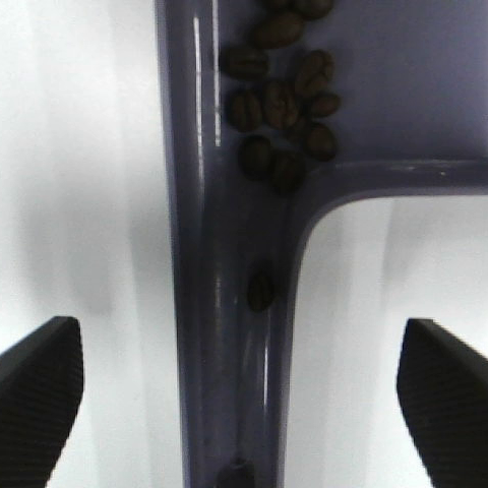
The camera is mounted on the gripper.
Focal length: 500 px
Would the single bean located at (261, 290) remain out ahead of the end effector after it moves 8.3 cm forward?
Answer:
no
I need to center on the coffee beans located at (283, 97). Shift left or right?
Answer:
right
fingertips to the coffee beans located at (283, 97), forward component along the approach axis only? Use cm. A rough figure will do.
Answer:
about 5 cm
